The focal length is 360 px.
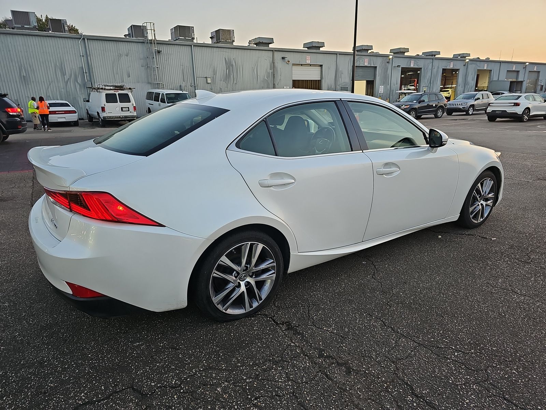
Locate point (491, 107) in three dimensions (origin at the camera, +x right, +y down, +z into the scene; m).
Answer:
(12.88, -5.73, 21.12)

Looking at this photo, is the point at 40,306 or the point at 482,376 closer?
the point at 482,376

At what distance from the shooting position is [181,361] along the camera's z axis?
2.26 meters

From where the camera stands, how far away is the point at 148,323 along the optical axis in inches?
104

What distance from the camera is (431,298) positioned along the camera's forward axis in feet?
9.73

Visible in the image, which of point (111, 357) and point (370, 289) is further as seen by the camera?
point (370, 289)

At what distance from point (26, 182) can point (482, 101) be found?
3152 cm

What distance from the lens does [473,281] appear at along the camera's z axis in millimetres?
3232

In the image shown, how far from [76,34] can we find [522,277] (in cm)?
2865

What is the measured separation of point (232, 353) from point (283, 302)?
71 centimetres

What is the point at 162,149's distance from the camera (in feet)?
7.86

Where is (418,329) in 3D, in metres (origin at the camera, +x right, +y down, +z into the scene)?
(1.05, 0.89, 2.57)

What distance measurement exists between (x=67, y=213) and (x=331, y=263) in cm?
238

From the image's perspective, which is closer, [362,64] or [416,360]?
[416,360]

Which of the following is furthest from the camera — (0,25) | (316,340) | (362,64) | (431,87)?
(0,25)

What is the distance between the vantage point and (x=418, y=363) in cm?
224

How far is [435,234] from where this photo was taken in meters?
4.29

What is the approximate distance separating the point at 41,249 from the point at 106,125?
67.9 ft

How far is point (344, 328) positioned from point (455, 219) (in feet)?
7.65

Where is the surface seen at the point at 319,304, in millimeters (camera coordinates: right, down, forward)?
(378, 802, 2887)

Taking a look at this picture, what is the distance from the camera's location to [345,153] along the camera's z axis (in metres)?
3.04

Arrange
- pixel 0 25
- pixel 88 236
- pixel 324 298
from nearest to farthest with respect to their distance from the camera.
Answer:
pixel 88 236 < pixel 324 298 < pixel 0 25

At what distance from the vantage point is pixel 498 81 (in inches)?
1817
